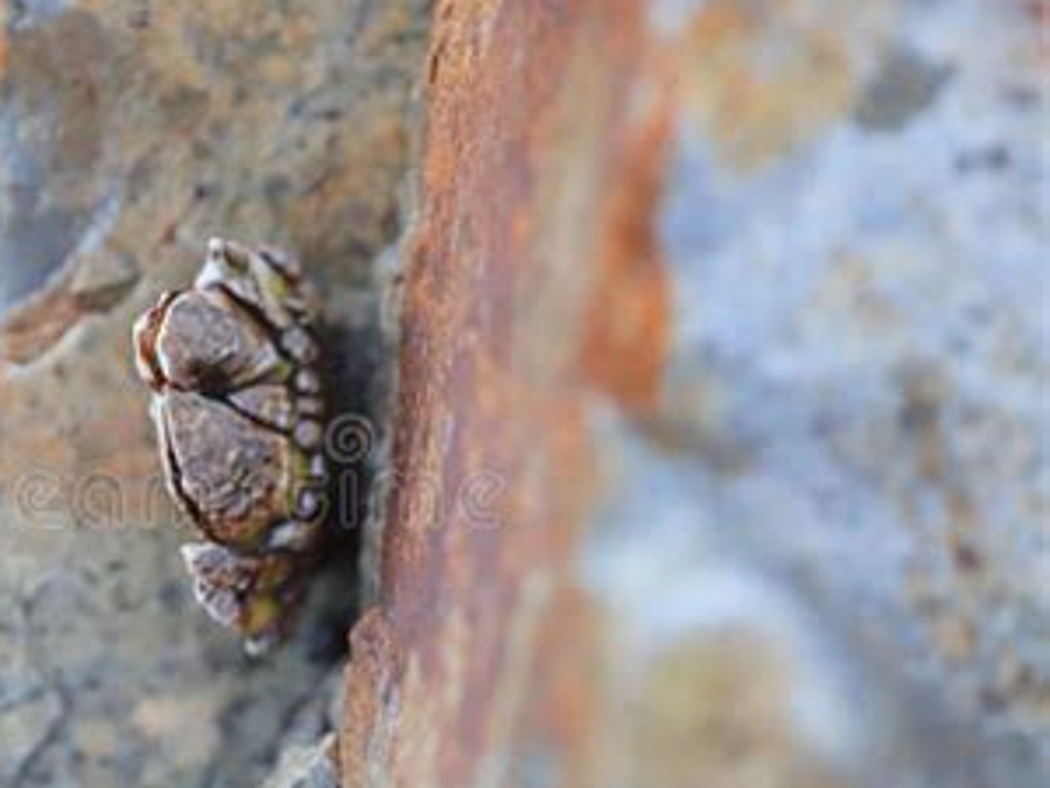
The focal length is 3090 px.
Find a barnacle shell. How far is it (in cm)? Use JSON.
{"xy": [239, 429], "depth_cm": 26.0}
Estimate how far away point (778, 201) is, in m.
0.212
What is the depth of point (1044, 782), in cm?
21.5
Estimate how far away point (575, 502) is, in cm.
21.1
